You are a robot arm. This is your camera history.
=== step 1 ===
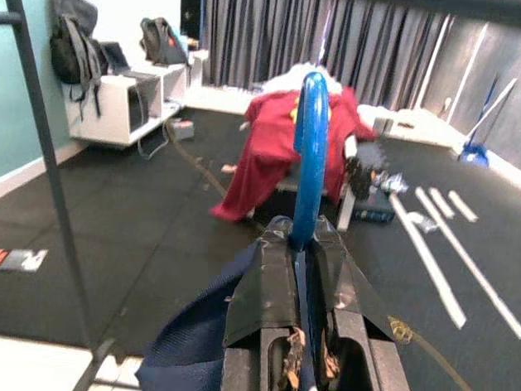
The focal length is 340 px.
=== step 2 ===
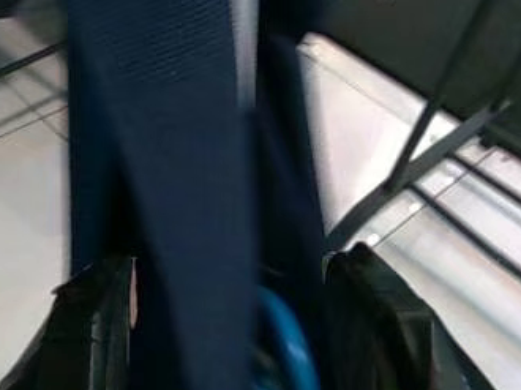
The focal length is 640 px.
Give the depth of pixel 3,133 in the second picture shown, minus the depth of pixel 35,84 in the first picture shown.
19.8 in
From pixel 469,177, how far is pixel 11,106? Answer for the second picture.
32.3 in
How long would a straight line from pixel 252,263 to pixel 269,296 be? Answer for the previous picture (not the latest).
0.5 in
